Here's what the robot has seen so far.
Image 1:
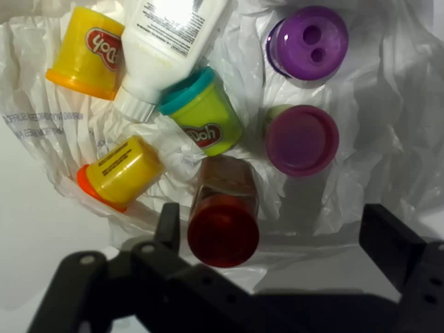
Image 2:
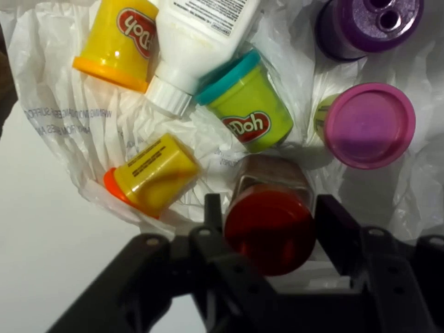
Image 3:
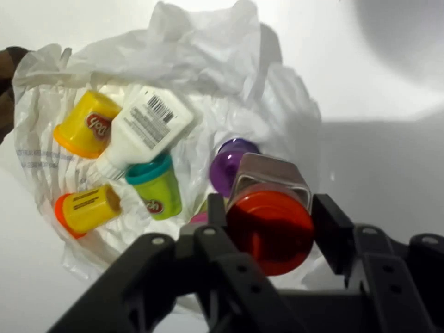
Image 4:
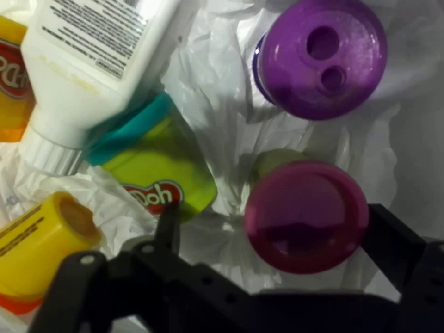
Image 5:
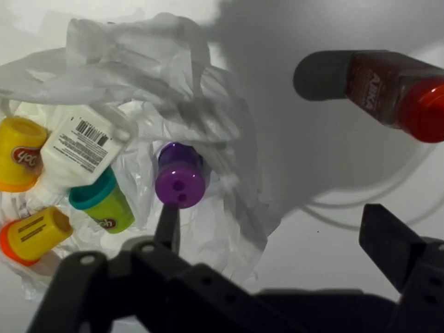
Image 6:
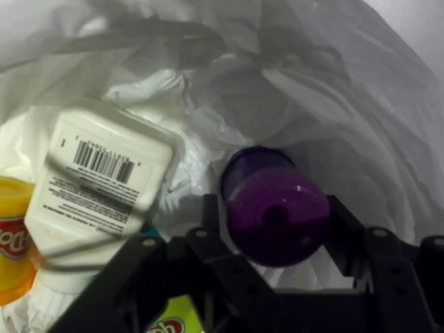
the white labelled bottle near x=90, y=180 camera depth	0.158 m
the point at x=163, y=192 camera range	0.181 m
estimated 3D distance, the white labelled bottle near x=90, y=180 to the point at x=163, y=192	0.039 m
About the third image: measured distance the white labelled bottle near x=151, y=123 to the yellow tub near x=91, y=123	0.060 m
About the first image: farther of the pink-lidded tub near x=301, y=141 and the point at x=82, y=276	the pink-lidded tub near x=301, y=141
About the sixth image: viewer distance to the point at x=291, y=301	0.090 m
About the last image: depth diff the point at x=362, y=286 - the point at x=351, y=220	-0.026 m
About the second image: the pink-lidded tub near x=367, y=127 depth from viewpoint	0.208 m
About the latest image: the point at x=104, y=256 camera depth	0.171 m
